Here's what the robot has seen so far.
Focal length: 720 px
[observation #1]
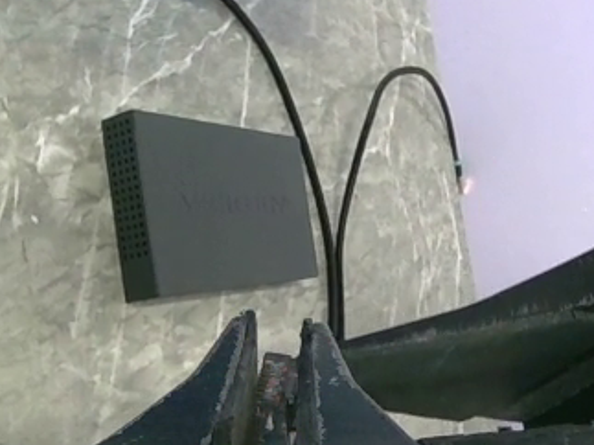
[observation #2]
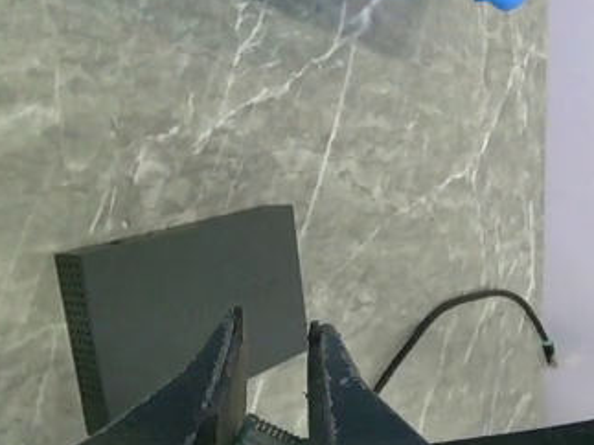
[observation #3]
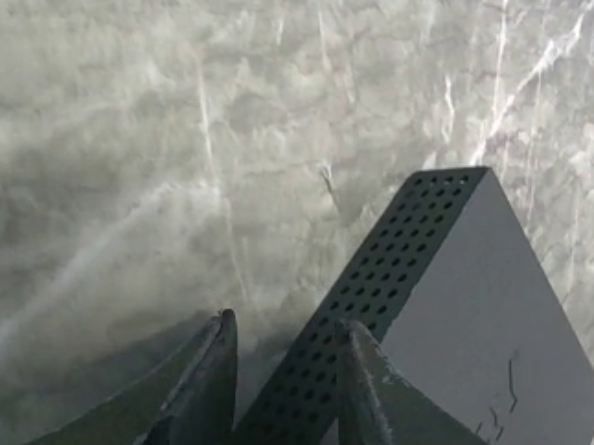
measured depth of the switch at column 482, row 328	180 mm.
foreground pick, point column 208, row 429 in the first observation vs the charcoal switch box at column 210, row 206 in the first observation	Point column 208, row 429 in the first observation.
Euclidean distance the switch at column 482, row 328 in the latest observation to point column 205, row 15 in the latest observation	100 mm.
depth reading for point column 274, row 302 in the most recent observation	167 mm.
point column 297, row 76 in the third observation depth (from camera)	174 mm.
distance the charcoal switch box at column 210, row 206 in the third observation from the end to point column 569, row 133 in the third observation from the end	527 mm.
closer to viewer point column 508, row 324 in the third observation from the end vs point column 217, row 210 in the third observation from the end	Point column 508, row 324 in the third observation from the end.
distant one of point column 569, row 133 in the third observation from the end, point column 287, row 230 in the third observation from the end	Point column 569, row 133 in the third observation from the end.
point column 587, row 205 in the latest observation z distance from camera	273 mm.
